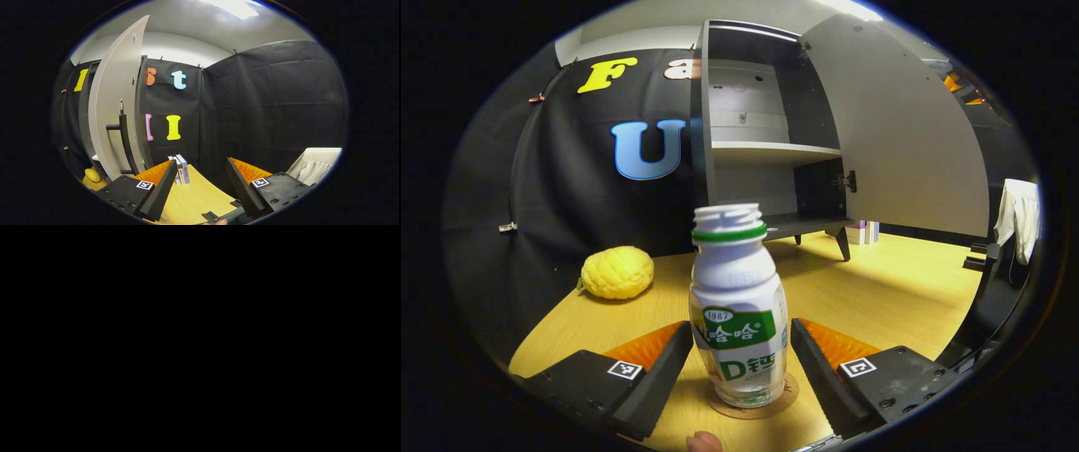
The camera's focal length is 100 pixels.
Which is nearer in depth, point (219, 105) or point (273, 61)? Tell me briefly.
Answer:
From the camera's viewpoint, the closer of point (219, 105) and point (273, 61) is point (273, 61).
I need to know which is nearer the camera, point (203, 159) or point (216, 85). Tell me briefly.
Answer:
Of point (203, 159) and point (216, 85), the shallower in depth is point (216, 85).
Not the pixel distance, the real one: how far is point (273, 61) from point (219, 105)? Tell me briefly.
Answer:
The distance from point (273, 61) to point (219, 105) is 0.649m.
